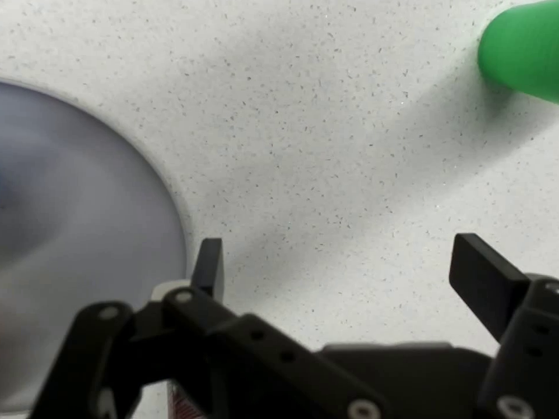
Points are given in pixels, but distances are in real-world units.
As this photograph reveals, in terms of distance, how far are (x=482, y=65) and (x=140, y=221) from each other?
288 mm

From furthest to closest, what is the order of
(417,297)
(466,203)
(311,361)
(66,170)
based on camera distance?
(417,297)
(466,203)
(66,170)
(311,361)

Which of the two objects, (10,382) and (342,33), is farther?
(10,382)

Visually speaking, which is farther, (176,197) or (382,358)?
(176,197)

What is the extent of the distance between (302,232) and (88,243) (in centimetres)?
16.8

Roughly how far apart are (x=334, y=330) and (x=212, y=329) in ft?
1.10

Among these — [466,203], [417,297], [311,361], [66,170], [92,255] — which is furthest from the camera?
[417,297]

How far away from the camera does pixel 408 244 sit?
15.56 inches

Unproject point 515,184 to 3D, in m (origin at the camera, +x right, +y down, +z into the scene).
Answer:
(0.215, -0.023, 0.400)

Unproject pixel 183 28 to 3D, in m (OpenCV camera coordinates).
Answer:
(-0.063, -0.118, 0.272)

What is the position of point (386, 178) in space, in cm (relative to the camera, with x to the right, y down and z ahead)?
(8.9, -2.6, 36.0)

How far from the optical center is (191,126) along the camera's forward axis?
0.30m

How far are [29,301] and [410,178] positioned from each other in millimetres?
320

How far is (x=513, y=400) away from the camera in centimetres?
7.3

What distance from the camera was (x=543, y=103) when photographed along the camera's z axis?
37.3 centimetres

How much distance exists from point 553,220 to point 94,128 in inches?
16.79

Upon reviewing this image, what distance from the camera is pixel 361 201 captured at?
363 millimetres

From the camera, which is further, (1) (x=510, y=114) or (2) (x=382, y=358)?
(1) (x=510, y=114)

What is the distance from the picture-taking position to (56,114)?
0.865 ft

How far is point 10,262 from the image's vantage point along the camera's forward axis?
0.979ft

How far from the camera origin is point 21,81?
259 mm

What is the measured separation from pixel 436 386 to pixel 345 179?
27.3 cm

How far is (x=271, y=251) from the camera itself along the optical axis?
358mm
